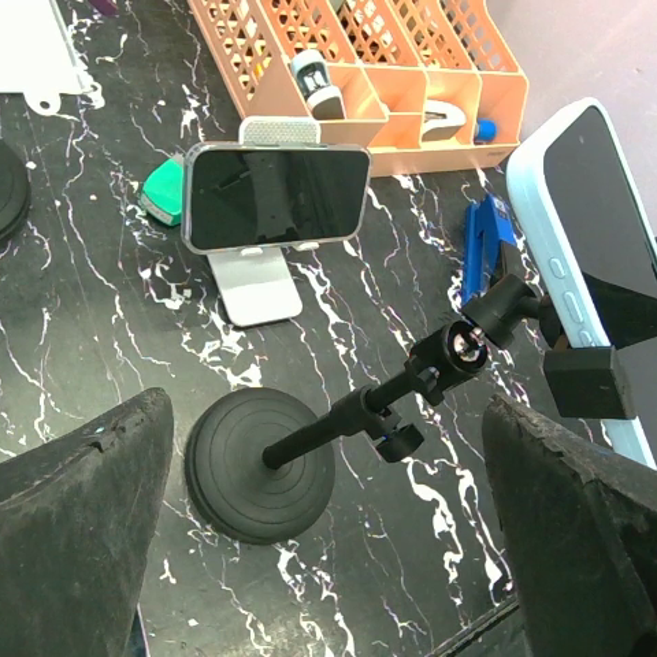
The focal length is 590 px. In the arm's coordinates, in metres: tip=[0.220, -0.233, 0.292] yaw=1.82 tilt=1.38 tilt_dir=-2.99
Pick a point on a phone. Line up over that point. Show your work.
Phone: at (271, 195)
Where the gripper would land: (120, 543)
Gap right in the image ≈ 0.050 m
Gap up in the image ≈ 0.228 m
Image right, in the arm's axes = (cos(yaw), sin(yaw)) = (cos(1.82), sin(1.82)) = (-0.247, 0.969)
Image up, in the arm's axes = (-sin(yaw), cos(yaw)) = (-0.969, -0.247)
Move = gap right × image right + gap up × image up = 0.050 × (-0.247, 0.969) + 0.228 × (-0.969, -0.247) = (-0.233, -0.008) m
Goal = tip + move = (0.220, -0.233) + (-0.233, -0.008) = (-0.013, -0.241) m
Length of the move = √((-0.233)² + (-0.008)²) = 0.233 m
Lined up already (within 0.02 m)? 0.233 ≥ 0.02, so no
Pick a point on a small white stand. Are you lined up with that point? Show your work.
Small white stand: at (251, 273)
Where the gripper would land: (120, 543)
Gap right in the image ≈ 0.067 m
Gap up in the image ≈ 0.216 m
Image right, in the arm's axes = (cos(yaw), sin(yaw)) = (cos(1.82), sin(1.82)) = (-0.247, 0.969)
Image up, in the arm's axes = (-sin(yaw), cos(yaw)) = (-0.969, -0.247)
Move = gap right × image right + gap up × image up = 0.067 × (-0.247, 0.969) + 0.216 × (-0.969, -0.247) = (-0.226, 0.012) m
Goal = tip + move = (0.220, -0.233) + (-0.226, 0.012) = (-0.006, -0.221) m
Length of the move = √((-0.226)² + 0.012²) = 0.226 m
Lined up (within 0.02 m)? 0.226 ≥ 0.02, so no
